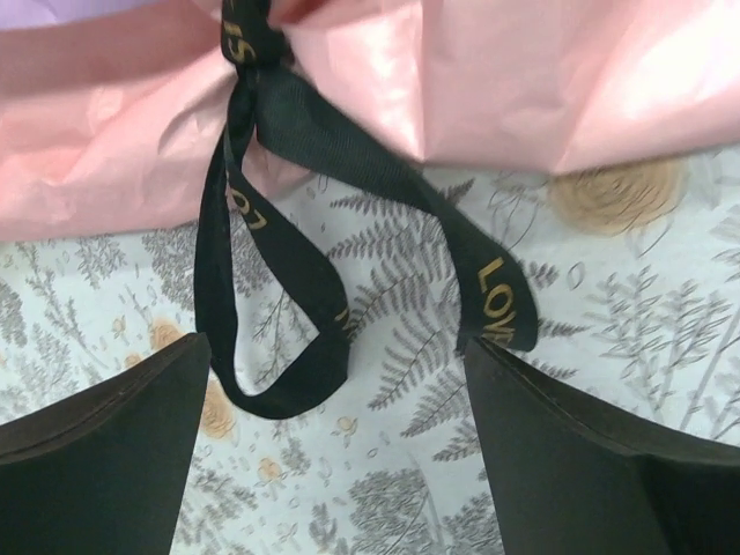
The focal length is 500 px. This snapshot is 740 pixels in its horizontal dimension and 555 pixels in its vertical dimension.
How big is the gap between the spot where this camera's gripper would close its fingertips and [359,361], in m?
0.08

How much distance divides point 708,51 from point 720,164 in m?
0.06

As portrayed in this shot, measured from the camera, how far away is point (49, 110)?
18.7 centimetres

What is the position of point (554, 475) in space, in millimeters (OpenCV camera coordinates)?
(33, 35, 89)

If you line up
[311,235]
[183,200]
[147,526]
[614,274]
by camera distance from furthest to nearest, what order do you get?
[311,235], [183,200], [614,274], [147,526]

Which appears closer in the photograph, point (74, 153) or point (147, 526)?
point (147, 526)

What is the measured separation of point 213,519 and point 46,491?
0.28 meters

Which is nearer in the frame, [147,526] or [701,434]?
[147,526]

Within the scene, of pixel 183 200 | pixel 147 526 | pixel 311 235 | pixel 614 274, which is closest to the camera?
pixel 147 526

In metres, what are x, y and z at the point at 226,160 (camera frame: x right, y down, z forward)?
(-0.048, -0.039, 0.163)

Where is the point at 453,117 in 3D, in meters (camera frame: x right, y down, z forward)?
(0.020, -0.039, 0.121)

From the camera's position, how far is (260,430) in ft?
0.89

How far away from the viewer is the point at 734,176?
0.15 meters

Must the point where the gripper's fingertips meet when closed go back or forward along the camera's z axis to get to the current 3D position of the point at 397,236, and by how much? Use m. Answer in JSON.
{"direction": "forward", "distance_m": 0.055}

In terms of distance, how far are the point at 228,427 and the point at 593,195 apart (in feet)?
0.73

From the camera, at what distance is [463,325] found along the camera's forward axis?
0.15 meters

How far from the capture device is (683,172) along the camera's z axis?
0.16 metres

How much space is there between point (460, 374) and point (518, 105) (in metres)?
0.12

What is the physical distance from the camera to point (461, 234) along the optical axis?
144mm

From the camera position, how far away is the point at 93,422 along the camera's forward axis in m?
0.08

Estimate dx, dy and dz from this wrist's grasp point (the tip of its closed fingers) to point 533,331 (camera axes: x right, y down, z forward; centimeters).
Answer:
(6.0, -0.4, 0.8)

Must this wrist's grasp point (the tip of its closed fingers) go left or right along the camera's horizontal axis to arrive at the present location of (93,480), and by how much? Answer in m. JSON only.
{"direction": "left", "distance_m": 0.036}

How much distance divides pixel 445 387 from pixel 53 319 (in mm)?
274

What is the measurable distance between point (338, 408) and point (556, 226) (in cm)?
13.3

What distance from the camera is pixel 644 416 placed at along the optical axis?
183mm

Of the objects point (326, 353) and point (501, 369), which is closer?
point (501, 369)

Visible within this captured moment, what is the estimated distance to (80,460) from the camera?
74mm
